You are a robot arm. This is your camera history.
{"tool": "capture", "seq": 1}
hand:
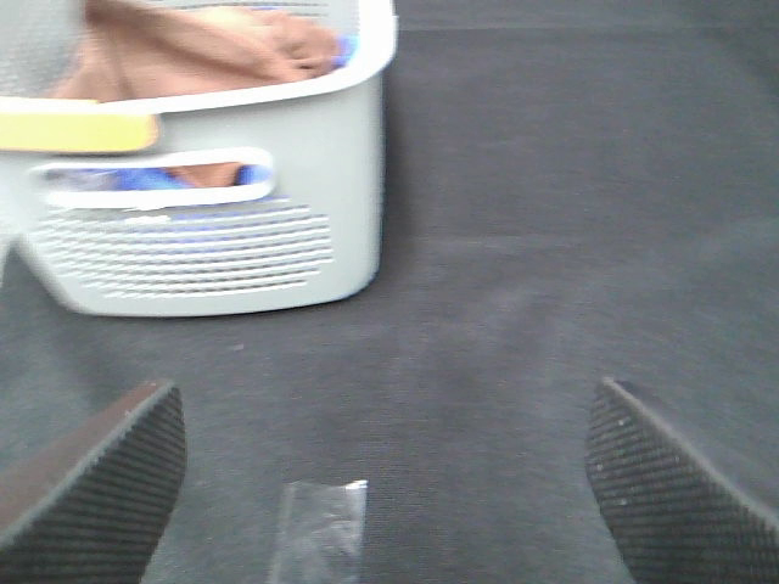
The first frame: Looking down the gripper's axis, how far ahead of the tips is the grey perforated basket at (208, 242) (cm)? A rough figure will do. 25 cm.
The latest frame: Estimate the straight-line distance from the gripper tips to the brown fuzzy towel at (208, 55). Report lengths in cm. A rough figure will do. 39 cm.
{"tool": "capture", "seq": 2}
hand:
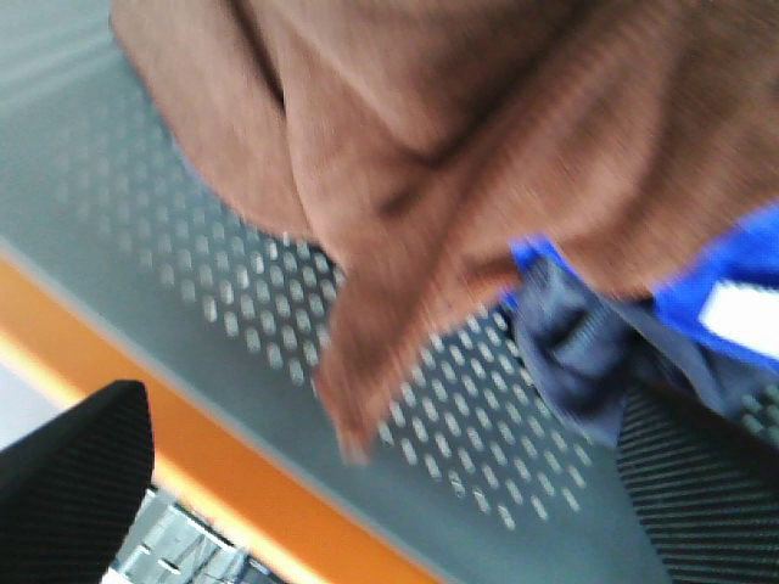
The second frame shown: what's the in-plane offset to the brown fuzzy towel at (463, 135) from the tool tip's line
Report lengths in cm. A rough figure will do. Right by 2 cm and up by 5 cm.
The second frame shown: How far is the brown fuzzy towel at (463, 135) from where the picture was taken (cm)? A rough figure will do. 17 cm.
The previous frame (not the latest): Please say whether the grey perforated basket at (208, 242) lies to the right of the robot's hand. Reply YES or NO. NO.
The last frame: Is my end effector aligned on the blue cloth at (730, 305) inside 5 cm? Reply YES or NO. NO.
